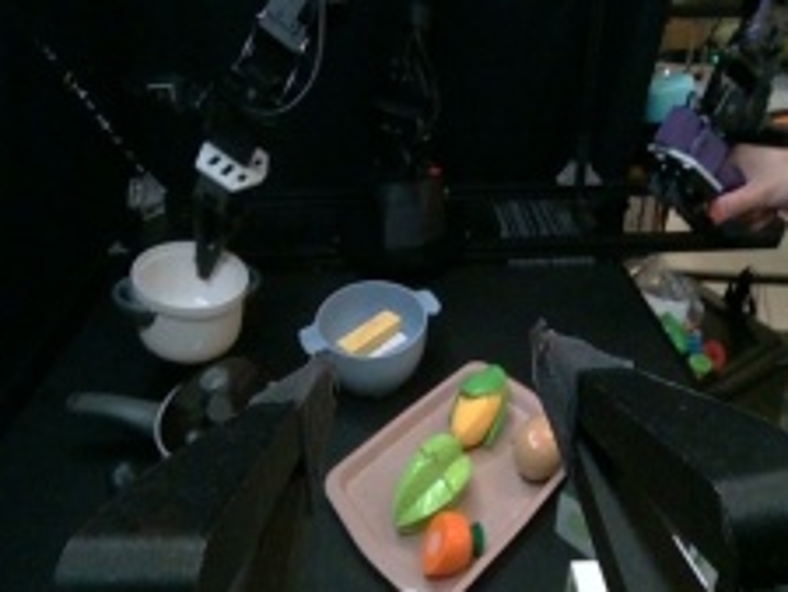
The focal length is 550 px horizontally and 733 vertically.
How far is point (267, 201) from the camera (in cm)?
86.4
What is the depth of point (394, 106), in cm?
72.3
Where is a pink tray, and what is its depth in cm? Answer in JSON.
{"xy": [358, 488], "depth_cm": 48.4}
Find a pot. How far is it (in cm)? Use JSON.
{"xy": [180, 317], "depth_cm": 54.5}
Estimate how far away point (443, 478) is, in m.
0.46
